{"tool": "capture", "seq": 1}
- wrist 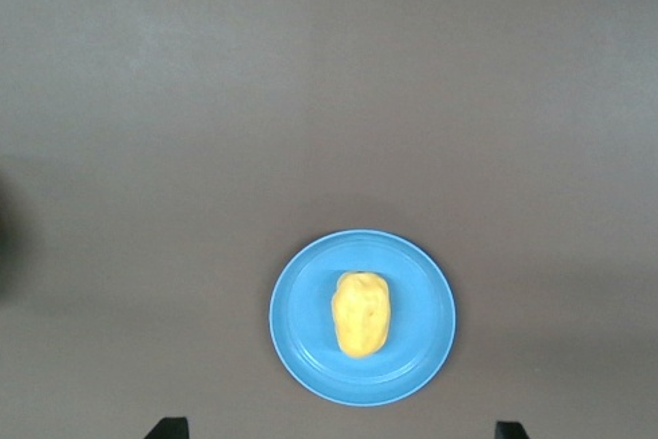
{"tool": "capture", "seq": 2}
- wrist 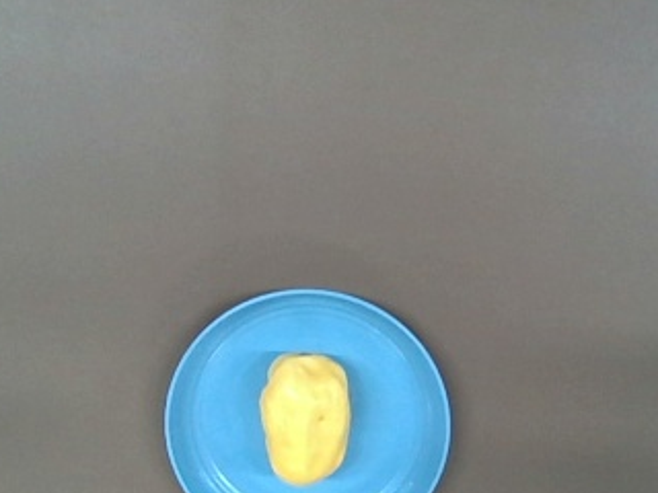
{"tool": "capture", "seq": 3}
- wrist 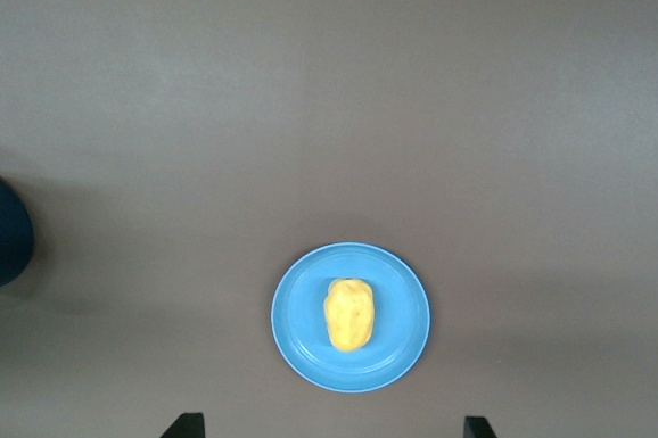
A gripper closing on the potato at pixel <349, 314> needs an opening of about 5.8cm.
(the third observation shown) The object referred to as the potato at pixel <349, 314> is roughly 8.6cm long.
